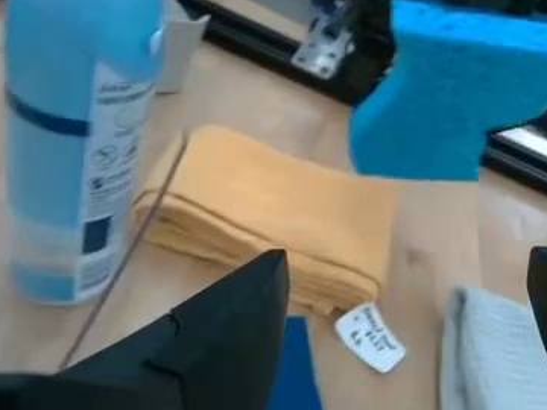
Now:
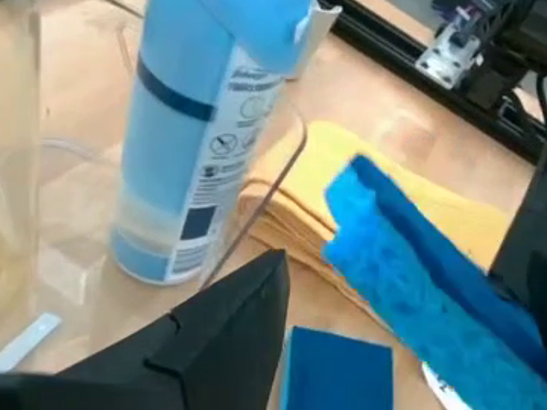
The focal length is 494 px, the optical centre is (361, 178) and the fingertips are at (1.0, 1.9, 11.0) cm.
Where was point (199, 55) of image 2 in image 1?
[64, 75]
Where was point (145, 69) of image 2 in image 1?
[13, 98]
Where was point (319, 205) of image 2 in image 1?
[217, 203]
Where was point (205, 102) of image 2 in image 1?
[80, 119]
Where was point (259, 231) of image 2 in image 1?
[161, 237]
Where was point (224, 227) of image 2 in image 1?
[123, 238]
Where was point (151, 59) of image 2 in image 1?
[18, 88]
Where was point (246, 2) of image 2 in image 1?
[100, 22]
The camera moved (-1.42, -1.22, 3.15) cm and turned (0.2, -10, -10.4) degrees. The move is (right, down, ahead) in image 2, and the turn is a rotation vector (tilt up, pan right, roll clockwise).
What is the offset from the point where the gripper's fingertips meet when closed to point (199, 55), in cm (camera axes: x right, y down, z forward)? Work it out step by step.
Same point in image 1: (64, 75)
Lens distortion: small
Corrected for the turn = (64, 75) rotated by (-0.2, 10, 10.4) degrees = (192, 44)
Shift in y = 44 - 55 = -11 px
Pixels from centre = 44 - 178 = -134 px
Depth = (focal length × move down - pixels from centre × move ahead) / shift = (494 × (-1.22) - (-134) × 3.15) / (-11) = (-602.68 - (-422.1)) / (-11) = -180.58 / (-11) = 16.4 cm
Right of the camera = (x - centre x) × depth / focal length = (199 - 361) × 16.4 / 494 = -5.4 cm
Down from the camera = (y - centre y) × depth / focal length = (55 - 178) × 16.4 / 494 = -4.1 cm
From the fingertips = (right, down, depth) - fingertips = (-5.4, -4.1, 16.4) - (1.0, 1.9, 11.0) = (-6.4, -6.0, 5.4) cm
Would closing now pinch that exact spot? no
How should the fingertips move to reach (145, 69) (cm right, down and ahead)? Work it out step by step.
Same point in image 1: (13, 98)
Lens distortion: small, but there's too little parallax to triangulate reliably
Depth ≈ 18.7 cm
Right of the camera = (x - centre x) × depth / focal length = (145 - 361) × 18.7 / 494 = -8.2 cm
Down from the camera = (y - centre y) × depth / focal length = (69 - 178) × 18.7 / 494 = -4.1 cm
From the fingertips = (right, down, depth) - fingertips = (-8.2, -4.1, 18.7) - (1.0, 1.9, 11.0) = (-9.2, -6.0, 7.7) cm
Would closing now pinch that exact spot? no
